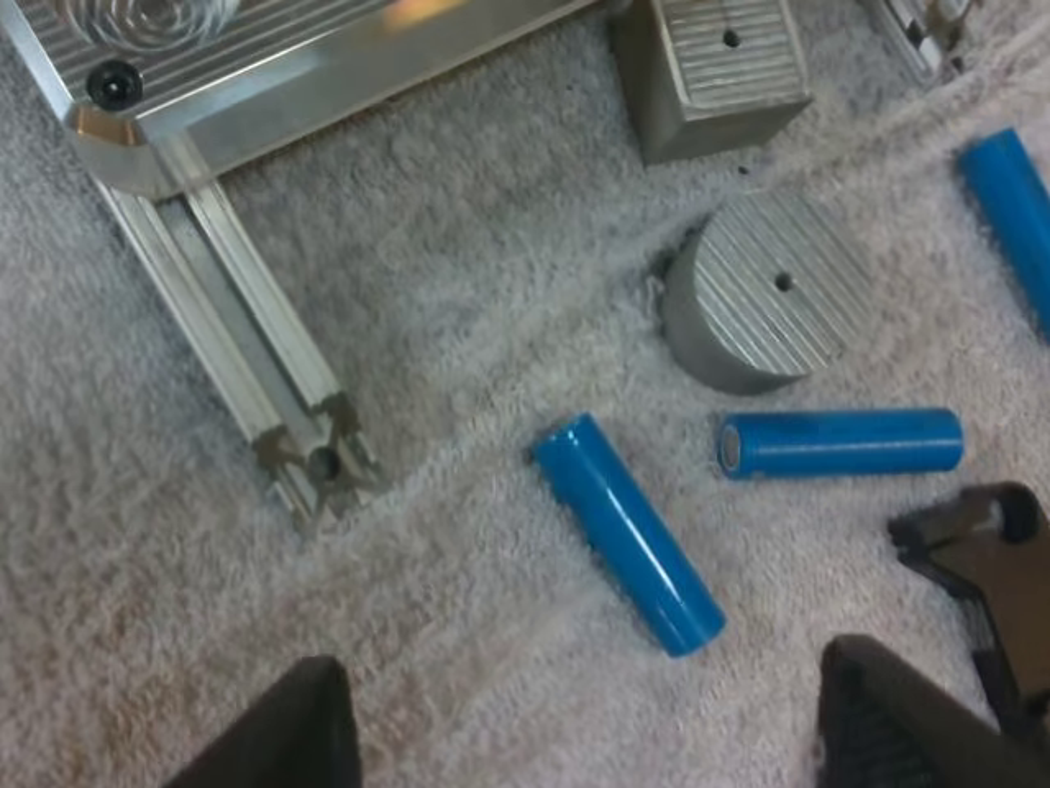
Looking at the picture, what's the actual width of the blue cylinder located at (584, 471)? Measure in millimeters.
Approximately 17mm.

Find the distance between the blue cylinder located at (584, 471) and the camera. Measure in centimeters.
Roughly 25.1cm from the viewpoint.

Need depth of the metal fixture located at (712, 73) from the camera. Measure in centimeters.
About 26.2cm.

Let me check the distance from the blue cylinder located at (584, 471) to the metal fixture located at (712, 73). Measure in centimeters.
Roughly 10.9cm.

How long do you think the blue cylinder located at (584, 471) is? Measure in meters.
It's about 0.064m long.

